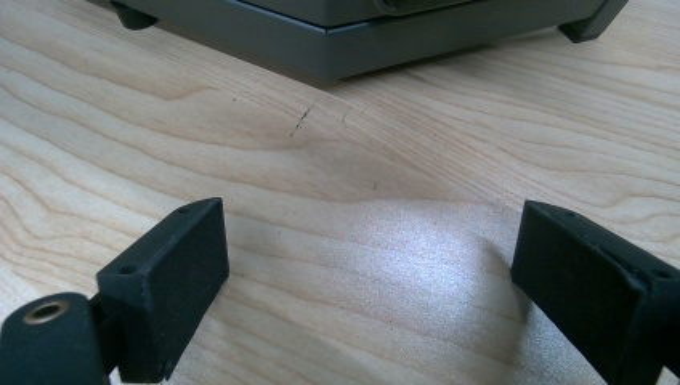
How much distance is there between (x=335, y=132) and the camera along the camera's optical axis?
13.0cm

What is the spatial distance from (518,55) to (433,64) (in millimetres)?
39

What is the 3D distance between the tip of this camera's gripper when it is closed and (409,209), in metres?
0.01

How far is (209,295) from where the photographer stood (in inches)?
3.13

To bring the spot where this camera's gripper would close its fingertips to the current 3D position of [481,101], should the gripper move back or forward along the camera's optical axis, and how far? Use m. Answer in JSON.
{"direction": "forward", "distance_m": 0.026}

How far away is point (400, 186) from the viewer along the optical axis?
12.0 centimetres

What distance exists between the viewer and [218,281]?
0.296 feet

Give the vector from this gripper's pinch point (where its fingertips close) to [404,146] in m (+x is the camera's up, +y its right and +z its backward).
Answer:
(0.023, 0.015, -0.015)

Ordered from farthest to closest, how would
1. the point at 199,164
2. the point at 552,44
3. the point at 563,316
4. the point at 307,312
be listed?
1. the point at 552,44
2. the point at 199,164
3. the point at 307,312
4. the point at 563,316

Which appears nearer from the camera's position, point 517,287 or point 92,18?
point 517,287

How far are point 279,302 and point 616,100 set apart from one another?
5.93 inches

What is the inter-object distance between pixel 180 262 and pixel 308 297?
4.5 centimetres

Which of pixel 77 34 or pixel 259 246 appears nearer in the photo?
pixel 259 246

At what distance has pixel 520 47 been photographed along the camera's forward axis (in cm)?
15.3

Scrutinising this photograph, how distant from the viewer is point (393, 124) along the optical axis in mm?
132

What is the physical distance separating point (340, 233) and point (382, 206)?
1.7cm

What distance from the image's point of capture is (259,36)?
0.404ft

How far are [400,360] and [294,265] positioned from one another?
40 millimetres

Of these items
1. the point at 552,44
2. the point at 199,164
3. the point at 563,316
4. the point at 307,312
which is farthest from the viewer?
the point at 552,44

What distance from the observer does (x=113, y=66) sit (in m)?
0.15

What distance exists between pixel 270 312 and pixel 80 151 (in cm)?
9.3

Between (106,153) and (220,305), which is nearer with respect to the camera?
(220,305)

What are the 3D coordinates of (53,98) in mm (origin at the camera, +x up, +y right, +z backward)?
(37, -114, -138)

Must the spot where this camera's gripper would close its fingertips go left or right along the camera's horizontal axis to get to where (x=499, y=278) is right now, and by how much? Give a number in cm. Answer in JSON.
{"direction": "right", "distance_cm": 4.0}

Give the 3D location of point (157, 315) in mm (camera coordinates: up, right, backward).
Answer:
(-21, -31, -60)

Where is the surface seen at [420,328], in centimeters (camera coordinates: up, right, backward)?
(-3.8, 2.3, -9.8)

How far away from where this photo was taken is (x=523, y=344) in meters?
0.10
